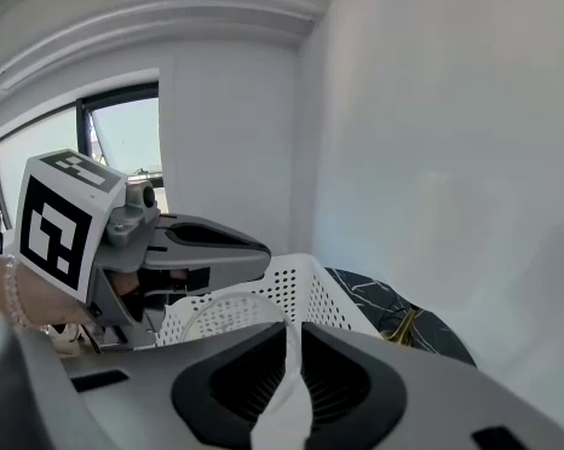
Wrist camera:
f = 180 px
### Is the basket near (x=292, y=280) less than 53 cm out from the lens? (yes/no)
Yes.

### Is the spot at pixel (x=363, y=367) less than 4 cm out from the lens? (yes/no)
No.

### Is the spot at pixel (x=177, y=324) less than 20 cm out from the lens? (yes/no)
No.

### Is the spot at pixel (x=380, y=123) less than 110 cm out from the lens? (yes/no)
Yes.

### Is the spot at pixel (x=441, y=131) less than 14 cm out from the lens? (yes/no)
No.

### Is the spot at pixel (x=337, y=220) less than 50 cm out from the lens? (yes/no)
No.

